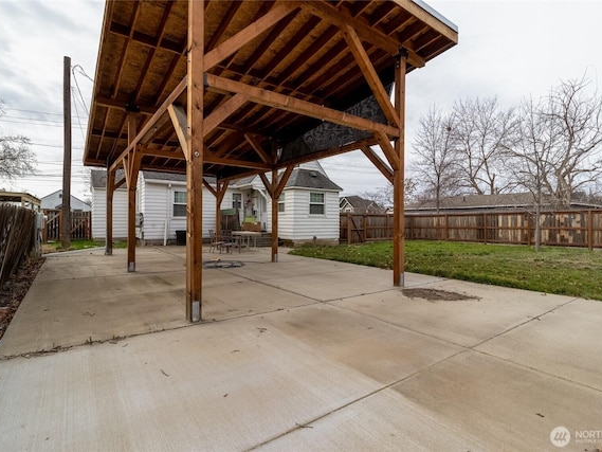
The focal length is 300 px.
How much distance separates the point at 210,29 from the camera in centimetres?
454

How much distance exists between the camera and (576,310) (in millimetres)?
3930

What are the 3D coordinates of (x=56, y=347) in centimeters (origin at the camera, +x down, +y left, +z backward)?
(110, 221, -280)

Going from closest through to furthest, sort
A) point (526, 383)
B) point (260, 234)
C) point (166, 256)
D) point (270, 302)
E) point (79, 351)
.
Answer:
point (526, 383)
point (79, 351)
point (270, 302)
point (166, 256)
point (260, 234)

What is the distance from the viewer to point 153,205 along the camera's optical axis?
1384 centimetres

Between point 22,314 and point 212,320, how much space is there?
7.67ft

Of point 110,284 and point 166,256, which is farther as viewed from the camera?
point 166,256

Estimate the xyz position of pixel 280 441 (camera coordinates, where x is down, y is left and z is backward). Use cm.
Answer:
(112, 10, -156)

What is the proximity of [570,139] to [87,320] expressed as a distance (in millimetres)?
18836

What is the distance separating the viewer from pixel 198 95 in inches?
137

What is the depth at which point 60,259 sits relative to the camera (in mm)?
8827

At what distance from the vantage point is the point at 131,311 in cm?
390

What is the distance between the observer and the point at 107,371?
7.73ft

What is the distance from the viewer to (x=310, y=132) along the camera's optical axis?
24.4 ft

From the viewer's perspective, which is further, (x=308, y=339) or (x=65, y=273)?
(x=65, y=273)

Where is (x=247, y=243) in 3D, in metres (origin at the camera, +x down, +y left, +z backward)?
(0.82, 2.42, -13.73)

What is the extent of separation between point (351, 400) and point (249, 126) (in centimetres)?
740

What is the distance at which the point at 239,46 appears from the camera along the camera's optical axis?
3.52m

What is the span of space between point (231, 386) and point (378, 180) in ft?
135

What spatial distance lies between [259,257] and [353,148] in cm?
495

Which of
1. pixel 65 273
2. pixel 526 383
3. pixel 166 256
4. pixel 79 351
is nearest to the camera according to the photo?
pixel 526 383

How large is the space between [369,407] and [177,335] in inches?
83.0

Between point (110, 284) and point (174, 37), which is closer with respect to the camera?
point (174, 37)
